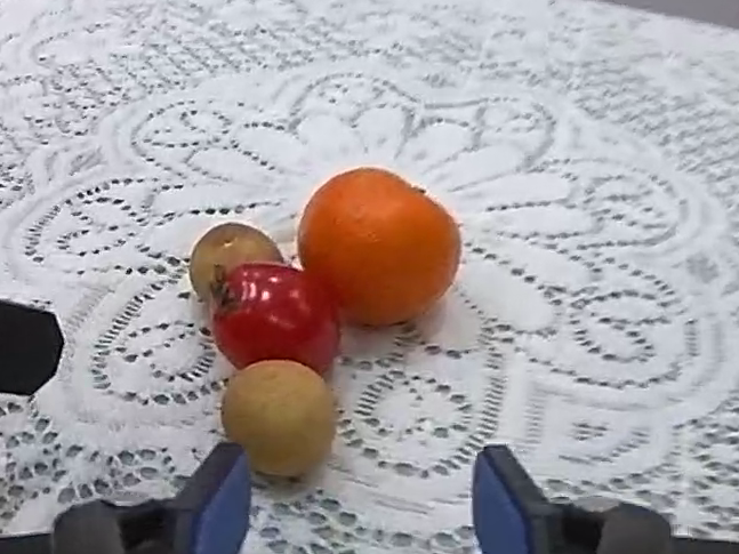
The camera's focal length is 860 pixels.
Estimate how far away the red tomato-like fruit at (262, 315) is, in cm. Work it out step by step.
True size ≈ 3.1 cm
Opposite edges: (213, 312), (340, 322)
Size in pixels = √((340 - 213)² + (322 - 312)²) = 127 px
Depth = focal length × true size / size in pixels = 860 × 3.1 / 127 = 21.0 cm
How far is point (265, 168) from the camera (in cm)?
31.5
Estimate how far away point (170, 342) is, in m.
0.233
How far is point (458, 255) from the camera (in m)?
0.232
